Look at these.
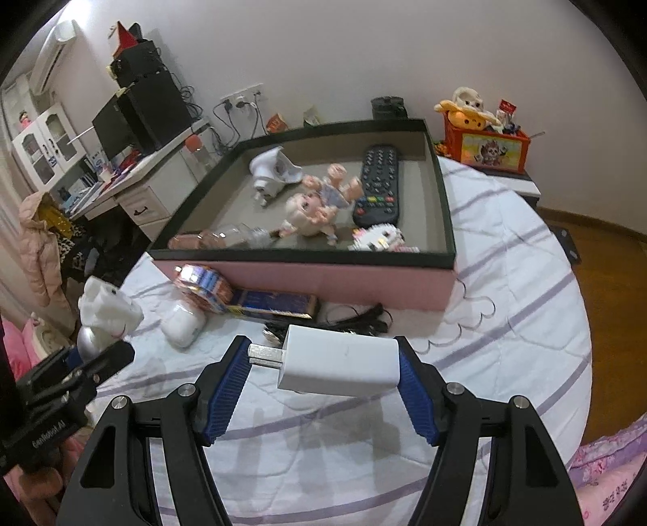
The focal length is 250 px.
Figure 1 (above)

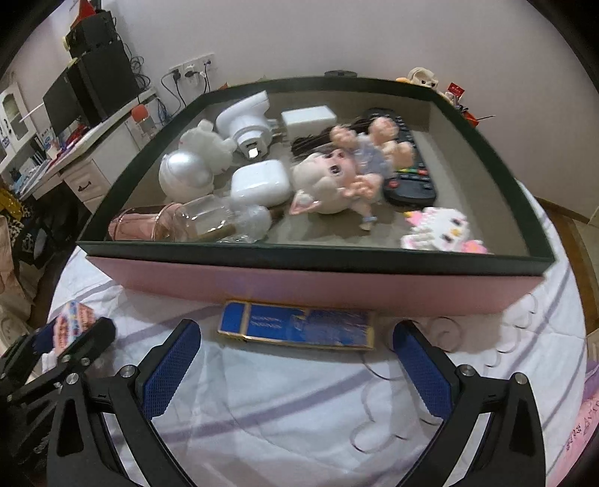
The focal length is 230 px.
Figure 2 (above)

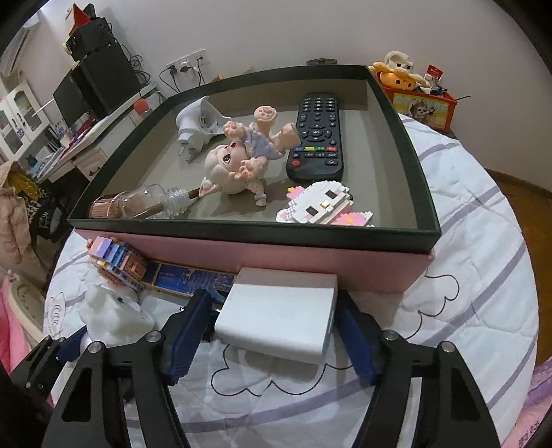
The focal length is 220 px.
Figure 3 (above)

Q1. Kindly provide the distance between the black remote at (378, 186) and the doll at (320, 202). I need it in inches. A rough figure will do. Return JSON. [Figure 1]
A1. {"estimate_in": 3}

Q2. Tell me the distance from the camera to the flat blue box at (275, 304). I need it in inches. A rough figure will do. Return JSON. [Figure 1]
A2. {"estimate_in": 8}

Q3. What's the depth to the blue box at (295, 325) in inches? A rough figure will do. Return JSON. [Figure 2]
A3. {"estimate_in": 4}

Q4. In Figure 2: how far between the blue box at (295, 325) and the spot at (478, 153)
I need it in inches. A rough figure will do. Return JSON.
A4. {"estimate_in": 7}

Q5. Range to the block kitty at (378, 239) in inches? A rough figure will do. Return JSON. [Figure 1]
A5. {"estimate_in": 7}

